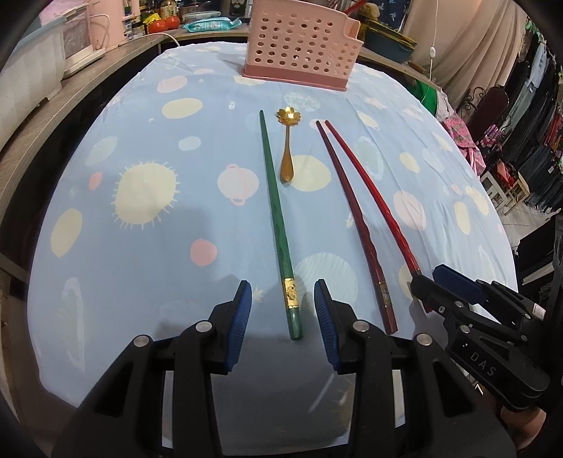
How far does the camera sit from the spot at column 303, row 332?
5.0 inches

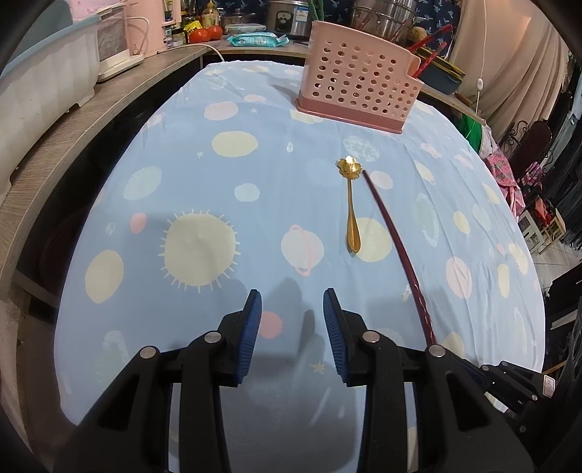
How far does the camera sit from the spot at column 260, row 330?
5.6 inches

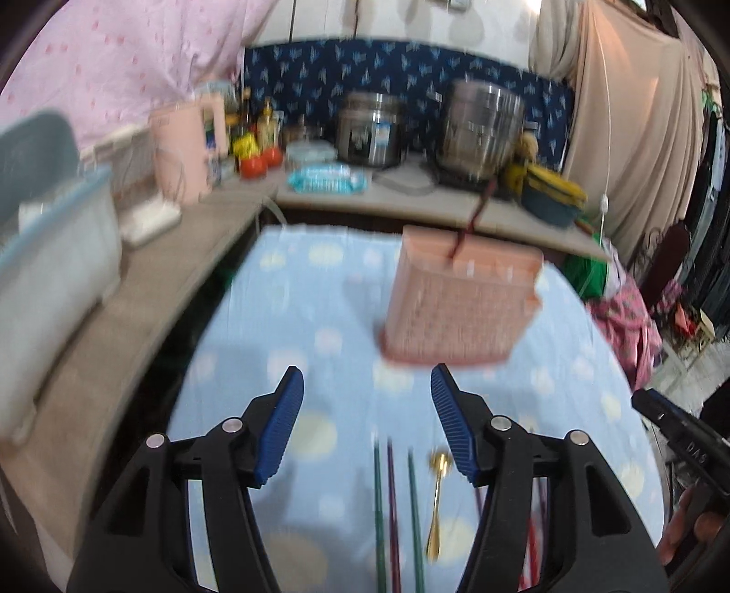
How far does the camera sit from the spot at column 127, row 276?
13.0 inches

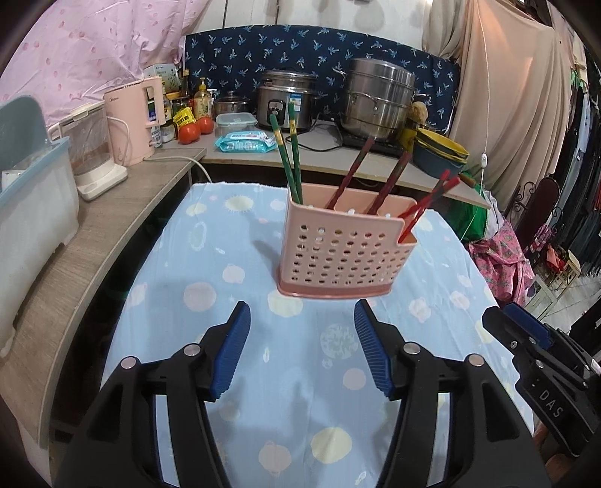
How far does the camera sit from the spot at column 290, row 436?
7.3 inches

